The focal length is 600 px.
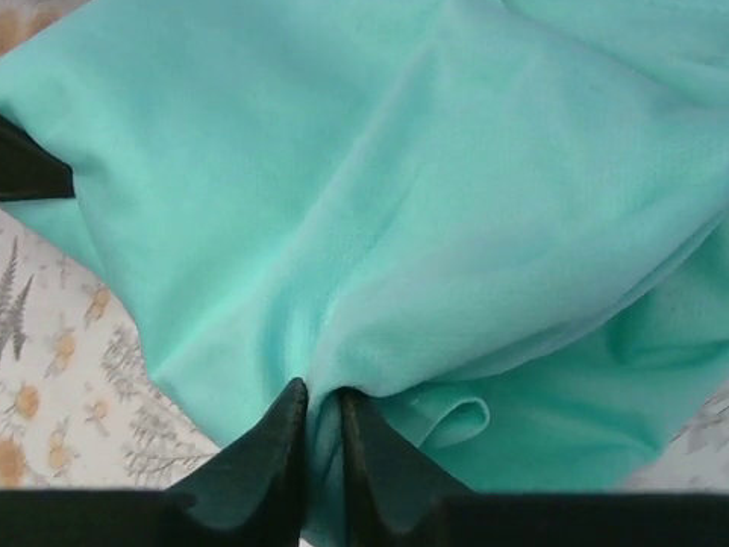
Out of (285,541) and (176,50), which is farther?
(176,50)

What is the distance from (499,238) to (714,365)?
85 mm

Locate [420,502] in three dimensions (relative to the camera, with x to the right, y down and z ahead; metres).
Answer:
(0.007, 0.029, 0.074)

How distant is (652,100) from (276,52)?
0.120 metres

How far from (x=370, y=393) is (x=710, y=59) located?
15.2 centimetres

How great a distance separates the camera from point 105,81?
195mm

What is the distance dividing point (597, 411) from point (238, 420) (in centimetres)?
10.8

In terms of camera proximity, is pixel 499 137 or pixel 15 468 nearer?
pixel 499 137

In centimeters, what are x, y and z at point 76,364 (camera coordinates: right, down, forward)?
(-15.3, 4.8, 30.5)

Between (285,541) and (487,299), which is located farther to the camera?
(487,299)

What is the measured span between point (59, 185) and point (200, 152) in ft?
0.188

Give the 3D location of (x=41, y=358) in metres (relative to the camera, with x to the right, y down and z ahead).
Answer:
(-0.180, 0.047, 0.317)

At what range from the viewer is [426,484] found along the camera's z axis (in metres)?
0.081

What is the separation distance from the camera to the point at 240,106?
199 millimetres

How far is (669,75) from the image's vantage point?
0.190m

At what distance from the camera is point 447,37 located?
0.630 ft

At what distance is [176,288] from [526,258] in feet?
0.348

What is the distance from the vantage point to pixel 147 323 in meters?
0.188

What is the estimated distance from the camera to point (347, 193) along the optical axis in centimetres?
17.9

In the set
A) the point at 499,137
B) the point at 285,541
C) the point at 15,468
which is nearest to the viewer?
the point at 285,541

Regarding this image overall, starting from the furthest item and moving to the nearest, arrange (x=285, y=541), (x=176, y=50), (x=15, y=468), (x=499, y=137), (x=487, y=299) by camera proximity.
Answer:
(x=15, y=468) > (x=176, y=50) > (x=499, y=137) > (x=487, y=299) > (x=285, y=541)

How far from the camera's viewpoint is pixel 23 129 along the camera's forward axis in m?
0.200

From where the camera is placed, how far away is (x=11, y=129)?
195mm
